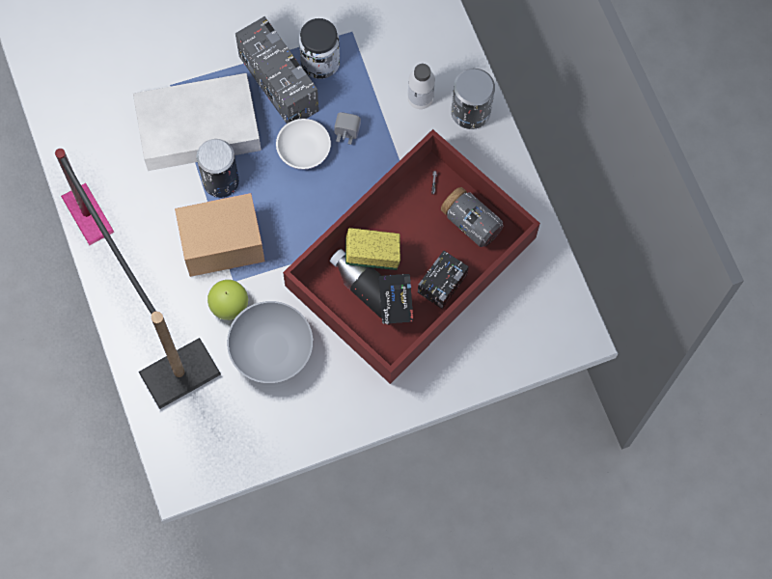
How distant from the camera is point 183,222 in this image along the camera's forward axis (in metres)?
2.764

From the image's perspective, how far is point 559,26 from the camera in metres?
3.030

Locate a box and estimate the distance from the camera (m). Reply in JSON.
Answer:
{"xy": [195, 120], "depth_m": 2.867}

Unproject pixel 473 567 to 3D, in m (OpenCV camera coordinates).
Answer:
(0.199, 0.634, 3.614)

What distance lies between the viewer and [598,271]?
3362mm

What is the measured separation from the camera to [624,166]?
2.932 m

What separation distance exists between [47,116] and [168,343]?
60.8cm

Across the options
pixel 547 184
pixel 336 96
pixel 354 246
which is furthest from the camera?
pixel 547 184

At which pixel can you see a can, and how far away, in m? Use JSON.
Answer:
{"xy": [472, 98], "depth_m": 2.826}

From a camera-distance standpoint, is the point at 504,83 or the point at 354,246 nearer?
the point at 354,246

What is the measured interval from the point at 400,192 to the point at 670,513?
1217 millimetres

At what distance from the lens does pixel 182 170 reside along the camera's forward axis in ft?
9.494

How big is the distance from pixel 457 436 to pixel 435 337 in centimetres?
96.5

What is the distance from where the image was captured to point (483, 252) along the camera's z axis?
284.7 centimetres

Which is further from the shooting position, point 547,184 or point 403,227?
point 547,184

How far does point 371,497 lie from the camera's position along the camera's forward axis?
144.22 inches

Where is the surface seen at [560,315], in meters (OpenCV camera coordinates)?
(0.309, 0.045, 2.813)

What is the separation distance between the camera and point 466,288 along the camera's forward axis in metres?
2.824

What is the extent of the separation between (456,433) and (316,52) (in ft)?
3.890
